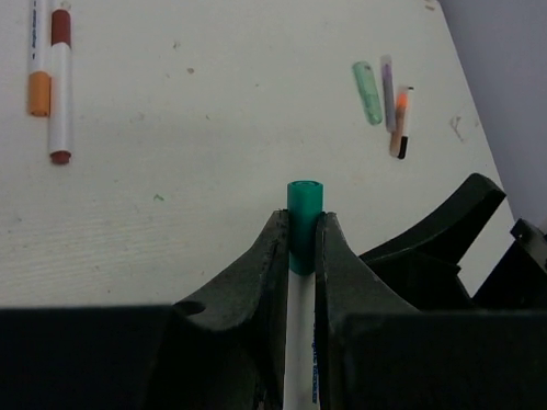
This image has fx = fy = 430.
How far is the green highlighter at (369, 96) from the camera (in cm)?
58.2
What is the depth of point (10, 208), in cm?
27.1
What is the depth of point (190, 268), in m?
0.333
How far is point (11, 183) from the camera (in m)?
0.275
